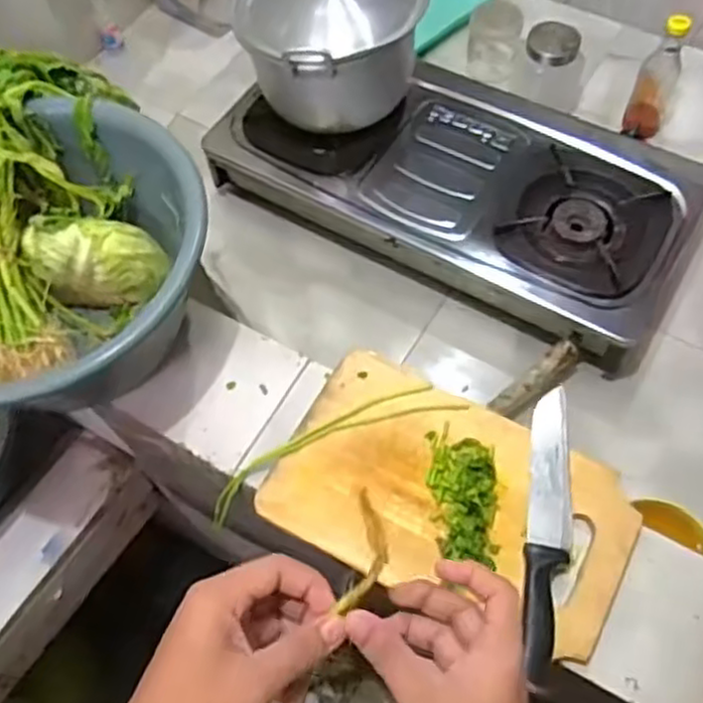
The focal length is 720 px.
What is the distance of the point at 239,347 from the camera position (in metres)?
0.71

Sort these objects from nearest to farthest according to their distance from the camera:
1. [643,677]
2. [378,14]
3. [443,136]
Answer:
[643,677] < [378,14] < [443,136]

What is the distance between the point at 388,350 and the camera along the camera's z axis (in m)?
1.08

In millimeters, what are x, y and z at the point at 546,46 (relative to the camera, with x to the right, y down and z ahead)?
(310, -485, 1145)

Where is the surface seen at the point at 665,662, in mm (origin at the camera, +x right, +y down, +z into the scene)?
(242, 239, 555)

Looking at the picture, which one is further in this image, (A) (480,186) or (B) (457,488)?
(A) (480,186)

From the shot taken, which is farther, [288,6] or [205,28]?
[205,28]

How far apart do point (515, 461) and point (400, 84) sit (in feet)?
2.08

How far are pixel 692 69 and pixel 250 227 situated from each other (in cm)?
84.6

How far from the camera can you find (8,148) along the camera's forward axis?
65.0 cm

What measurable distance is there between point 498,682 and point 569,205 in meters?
0.78

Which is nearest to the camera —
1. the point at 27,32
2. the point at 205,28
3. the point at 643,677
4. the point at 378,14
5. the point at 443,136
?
the point at 643,677

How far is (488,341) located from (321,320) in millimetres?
258

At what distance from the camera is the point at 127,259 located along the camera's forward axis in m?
0.68

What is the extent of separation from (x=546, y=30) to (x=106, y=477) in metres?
0.93

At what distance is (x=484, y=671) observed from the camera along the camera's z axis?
0.36 meters

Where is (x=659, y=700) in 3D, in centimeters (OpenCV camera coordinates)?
(23.2, 26.2, 54.3)

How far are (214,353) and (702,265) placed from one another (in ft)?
2.50

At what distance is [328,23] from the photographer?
3.168 feet

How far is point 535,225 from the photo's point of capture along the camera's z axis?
0.99 m

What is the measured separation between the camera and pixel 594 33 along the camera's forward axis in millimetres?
1309

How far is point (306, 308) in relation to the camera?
109.3cm

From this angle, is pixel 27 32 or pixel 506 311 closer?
pixel 506 311
